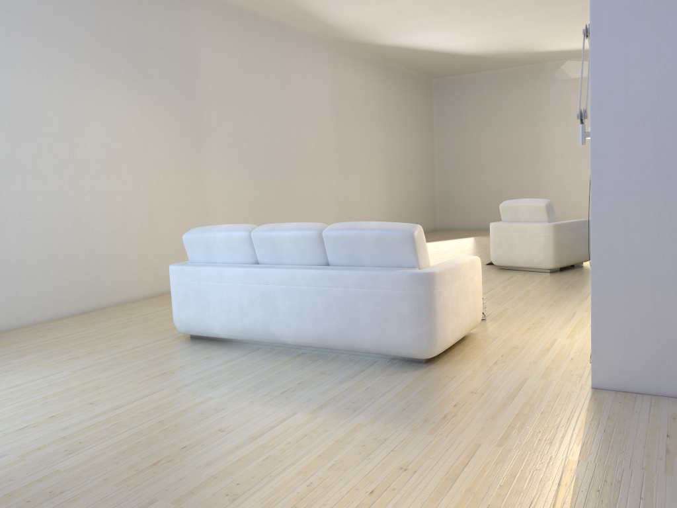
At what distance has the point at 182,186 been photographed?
687 centimetres

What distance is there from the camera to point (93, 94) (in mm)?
5811

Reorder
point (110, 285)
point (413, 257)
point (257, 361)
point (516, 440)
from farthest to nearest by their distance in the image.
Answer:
point (110, 285)
point (257, 361)
point (413, 257)
point (516, 440)

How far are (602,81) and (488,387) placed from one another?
1.61 metres

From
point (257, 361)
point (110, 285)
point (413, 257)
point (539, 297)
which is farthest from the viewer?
point (110, 285)

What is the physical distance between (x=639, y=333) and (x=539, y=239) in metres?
3.99

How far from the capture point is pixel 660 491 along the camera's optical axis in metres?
1.97

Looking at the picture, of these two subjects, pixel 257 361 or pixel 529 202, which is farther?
pixel 529 202

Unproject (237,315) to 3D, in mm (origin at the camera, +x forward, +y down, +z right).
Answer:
(4078, 430, -701)

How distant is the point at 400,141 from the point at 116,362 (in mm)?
9342

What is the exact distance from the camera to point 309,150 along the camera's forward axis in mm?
9252

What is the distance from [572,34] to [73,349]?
9644 mm

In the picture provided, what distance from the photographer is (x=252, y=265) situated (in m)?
4.10

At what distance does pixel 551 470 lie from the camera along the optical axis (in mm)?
2149

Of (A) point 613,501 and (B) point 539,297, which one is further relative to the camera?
(B) point 539,297

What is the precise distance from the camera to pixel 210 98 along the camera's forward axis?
7269 mm

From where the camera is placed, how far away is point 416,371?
3388 millimetres

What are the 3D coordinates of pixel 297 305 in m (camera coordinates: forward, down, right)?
(3.81, 0.33, -0.27)

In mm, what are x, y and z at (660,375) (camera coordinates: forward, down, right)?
(2811, 582, 1545)

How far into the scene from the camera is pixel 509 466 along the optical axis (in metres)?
2.19

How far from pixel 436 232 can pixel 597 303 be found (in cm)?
1074

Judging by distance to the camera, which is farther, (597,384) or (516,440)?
(597,384)

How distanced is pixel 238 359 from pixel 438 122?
11.2 meters
